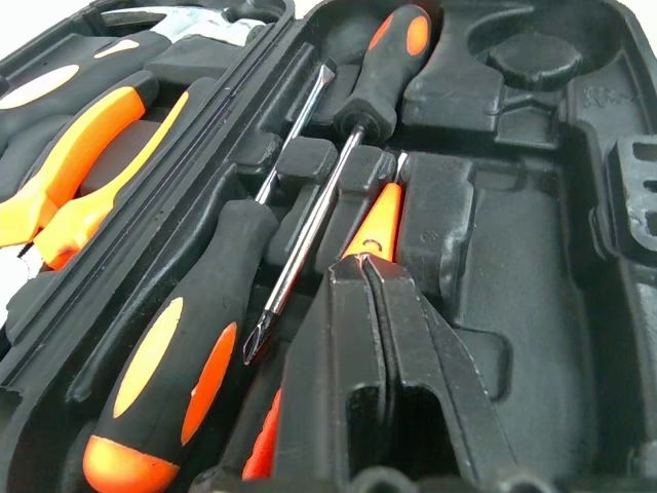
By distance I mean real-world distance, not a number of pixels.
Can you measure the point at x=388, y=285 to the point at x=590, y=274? 66 millimetres.
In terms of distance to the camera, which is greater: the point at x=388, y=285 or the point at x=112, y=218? The point at x=112, y=218.
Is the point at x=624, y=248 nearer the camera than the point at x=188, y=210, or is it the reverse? The point at x=624, y=248.
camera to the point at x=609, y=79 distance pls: 142 millimetres.
